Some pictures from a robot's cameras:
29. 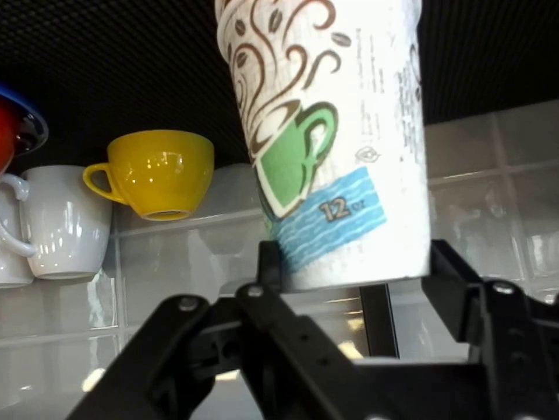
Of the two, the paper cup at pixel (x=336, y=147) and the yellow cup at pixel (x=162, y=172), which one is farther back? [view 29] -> the yellow cup
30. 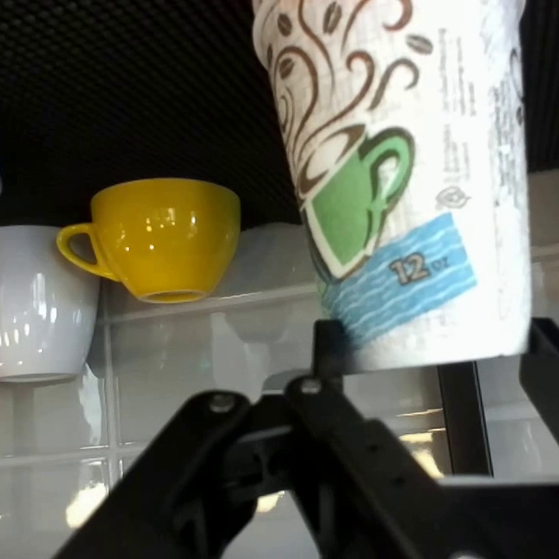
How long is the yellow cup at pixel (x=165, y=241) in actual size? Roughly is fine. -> 11 cm
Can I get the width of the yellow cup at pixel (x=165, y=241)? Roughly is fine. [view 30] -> 8 cm
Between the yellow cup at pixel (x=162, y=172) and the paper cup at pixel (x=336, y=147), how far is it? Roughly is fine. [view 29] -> 24 cm
